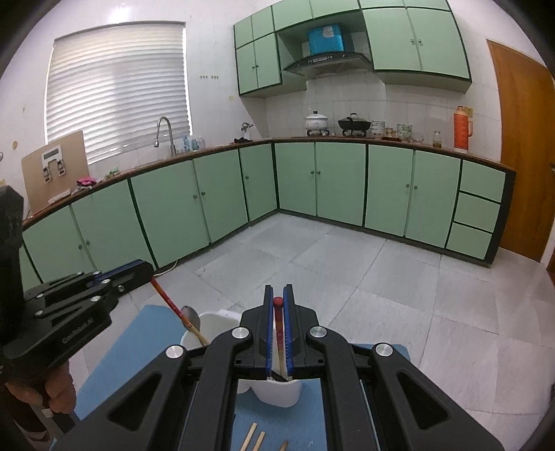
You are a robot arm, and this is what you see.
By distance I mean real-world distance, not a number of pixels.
The Euclidean distance from the point at column 371, row 124 to the point at column 349, row 144 measures 0.4 m.
From the lens, the white pot at pixel column 316, row 121 is about 1.8 m away.
Given the point at column 371, row 124 and the point at column 206, row 119, the farther one from the lens is the point at column 206, row 119.
The distance from the camera to the point at column 277, row 217 is 2.2 m.
Between the point at column 447, row 232 and the point at column 221, row 241, the one more in the foreground is the point at column 447, row 232.
Seen from the camera, the point at column 349, row 144 lies at a depth of 1.5 m.
The depth at the point at column 167, row 162 is 1.2 m.
